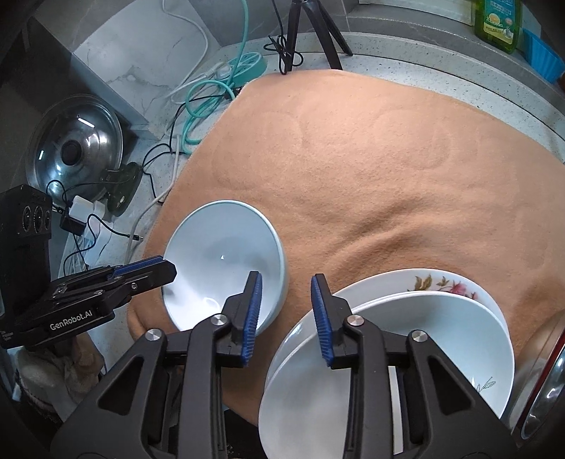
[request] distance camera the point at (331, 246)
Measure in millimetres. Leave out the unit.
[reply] 180
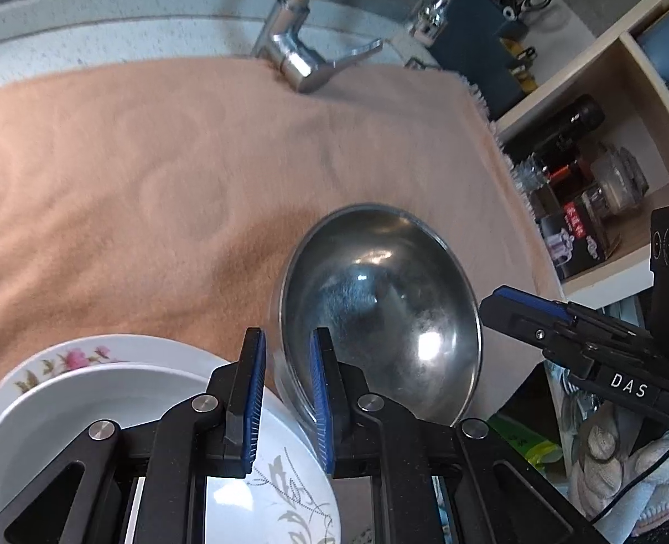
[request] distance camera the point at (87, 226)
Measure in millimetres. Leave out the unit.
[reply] 166
